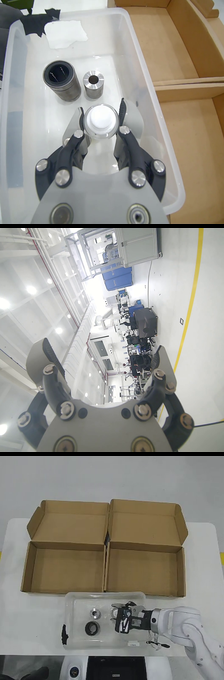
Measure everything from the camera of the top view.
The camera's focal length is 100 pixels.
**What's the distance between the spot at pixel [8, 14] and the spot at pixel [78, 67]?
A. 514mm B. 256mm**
A

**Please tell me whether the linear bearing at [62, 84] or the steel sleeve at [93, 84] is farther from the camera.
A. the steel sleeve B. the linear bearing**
A

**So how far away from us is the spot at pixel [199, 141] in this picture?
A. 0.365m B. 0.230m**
B

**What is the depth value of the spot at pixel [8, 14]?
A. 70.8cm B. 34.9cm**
B

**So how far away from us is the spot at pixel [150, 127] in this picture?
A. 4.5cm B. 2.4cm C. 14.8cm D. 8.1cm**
C

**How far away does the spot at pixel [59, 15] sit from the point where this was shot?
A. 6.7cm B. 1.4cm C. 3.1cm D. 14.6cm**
D

